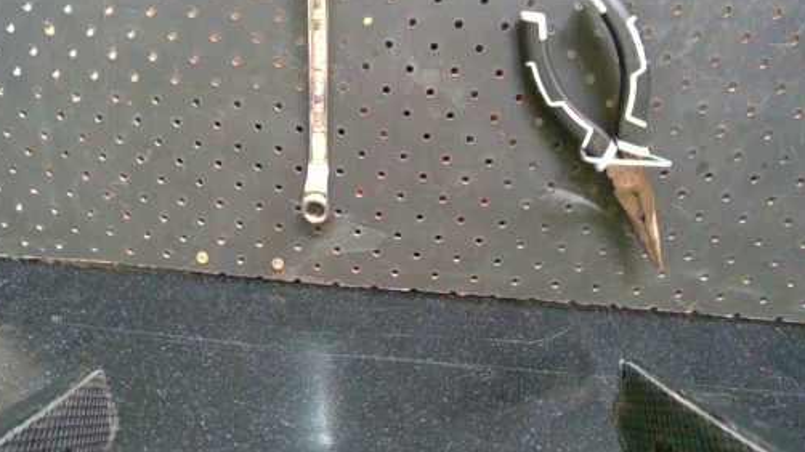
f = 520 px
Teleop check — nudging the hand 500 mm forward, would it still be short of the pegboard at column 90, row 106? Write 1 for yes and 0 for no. 0
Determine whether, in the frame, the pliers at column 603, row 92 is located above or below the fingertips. above
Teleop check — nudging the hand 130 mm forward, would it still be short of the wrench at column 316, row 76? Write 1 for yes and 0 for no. 1
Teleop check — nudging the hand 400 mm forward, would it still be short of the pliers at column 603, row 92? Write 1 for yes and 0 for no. 0
